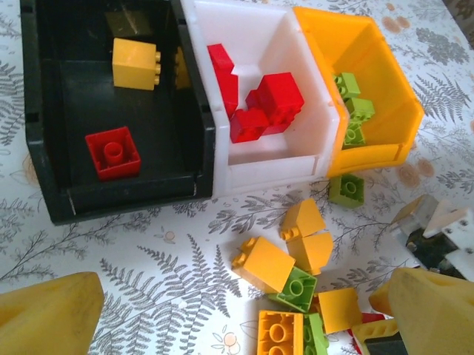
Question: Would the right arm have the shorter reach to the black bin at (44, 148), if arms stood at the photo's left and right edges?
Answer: no

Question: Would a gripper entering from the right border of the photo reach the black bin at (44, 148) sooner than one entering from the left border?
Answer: no

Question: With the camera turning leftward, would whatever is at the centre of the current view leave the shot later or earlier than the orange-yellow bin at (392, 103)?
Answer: later

